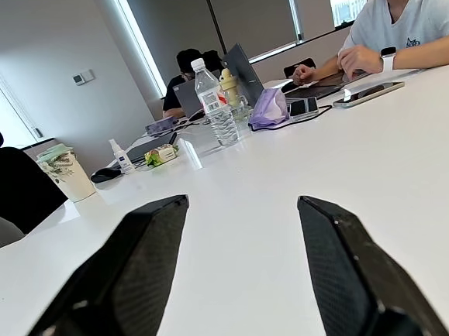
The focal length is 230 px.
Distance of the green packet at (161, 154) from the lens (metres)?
0.721 m
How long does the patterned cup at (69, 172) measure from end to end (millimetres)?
153 mm
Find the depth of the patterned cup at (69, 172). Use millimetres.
629 mm
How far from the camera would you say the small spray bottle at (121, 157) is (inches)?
29.2 in
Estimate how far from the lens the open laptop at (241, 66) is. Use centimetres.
81.6 cm
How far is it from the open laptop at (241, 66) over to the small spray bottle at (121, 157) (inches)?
19.8 in
